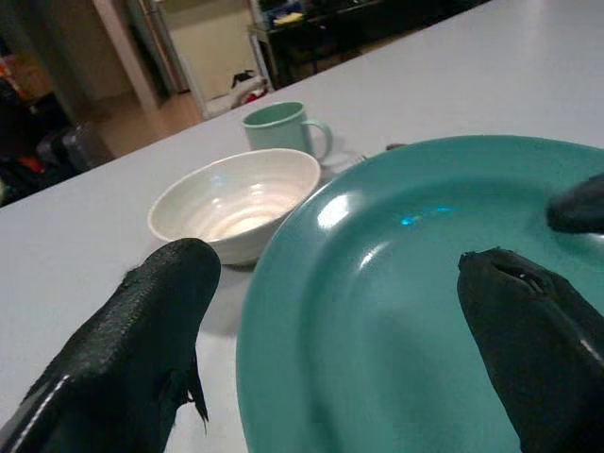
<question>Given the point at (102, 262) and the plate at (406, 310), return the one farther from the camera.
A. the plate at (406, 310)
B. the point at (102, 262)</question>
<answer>B.</answer>
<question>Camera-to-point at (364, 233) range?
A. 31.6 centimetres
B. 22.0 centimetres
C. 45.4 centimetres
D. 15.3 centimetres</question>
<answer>B.</answer>
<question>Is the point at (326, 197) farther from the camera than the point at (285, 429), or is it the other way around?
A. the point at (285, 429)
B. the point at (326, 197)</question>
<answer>B.</answer>
